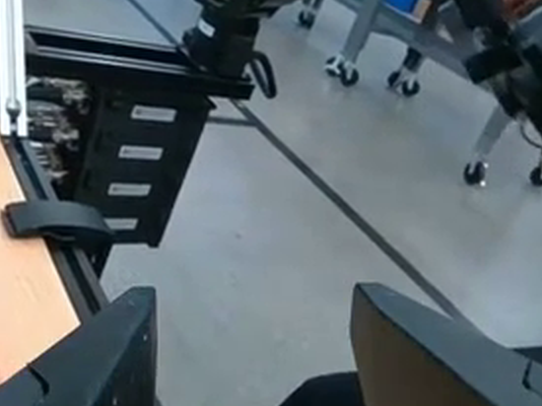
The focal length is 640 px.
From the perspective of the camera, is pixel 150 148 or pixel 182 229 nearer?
pixel 150 148

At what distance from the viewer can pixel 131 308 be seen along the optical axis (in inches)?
3.63

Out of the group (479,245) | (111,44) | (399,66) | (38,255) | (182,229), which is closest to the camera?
(38,255)

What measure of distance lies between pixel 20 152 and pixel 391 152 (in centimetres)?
292.6

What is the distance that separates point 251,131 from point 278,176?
1.290 feet

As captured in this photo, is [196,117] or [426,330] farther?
[196,117]

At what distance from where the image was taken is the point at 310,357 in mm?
1667

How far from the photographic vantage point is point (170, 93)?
0.595 meters

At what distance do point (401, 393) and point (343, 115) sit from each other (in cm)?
346.0

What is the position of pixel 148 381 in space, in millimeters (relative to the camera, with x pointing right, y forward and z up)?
(-18, 93, -26)

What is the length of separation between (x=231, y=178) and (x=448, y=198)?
1.109 meters

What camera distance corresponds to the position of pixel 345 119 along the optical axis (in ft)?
11.288

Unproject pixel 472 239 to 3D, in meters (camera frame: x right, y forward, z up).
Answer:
(0.796, 2.688, -0.145)

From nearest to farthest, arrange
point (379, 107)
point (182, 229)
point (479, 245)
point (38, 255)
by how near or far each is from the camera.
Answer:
point (38, 255) → point (182, 229) → point (479, 245) → point (379, 107)

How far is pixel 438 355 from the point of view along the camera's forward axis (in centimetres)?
8.0

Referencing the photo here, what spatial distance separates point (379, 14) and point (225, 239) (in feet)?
7.783

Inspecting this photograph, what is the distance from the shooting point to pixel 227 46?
61.7 cm

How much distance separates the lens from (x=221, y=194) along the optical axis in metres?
2.249

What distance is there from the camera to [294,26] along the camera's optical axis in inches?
193.60

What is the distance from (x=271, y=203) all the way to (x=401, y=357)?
223.5 cm

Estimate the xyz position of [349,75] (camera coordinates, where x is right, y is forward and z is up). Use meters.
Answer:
(0.460, 3.922, 0.767)

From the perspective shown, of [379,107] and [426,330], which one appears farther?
[379,107]

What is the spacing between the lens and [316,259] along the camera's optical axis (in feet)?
6.920
